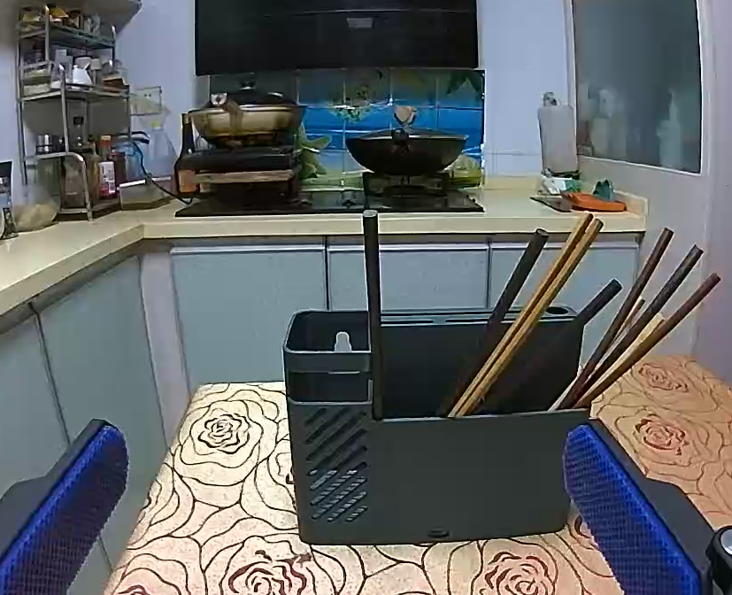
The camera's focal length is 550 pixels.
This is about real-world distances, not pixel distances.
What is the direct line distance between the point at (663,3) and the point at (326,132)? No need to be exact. 1.1 m
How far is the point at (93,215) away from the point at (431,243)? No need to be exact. 0.9 m
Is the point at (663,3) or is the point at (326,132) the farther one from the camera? the point at (326,132)
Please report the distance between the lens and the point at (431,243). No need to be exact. 1.2 m
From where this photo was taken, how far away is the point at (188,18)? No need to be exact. 1.5 m
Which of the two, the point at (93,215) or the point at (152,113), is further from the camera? the point at (152,113)
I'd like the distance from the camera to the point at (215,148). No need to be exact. 1.4 m
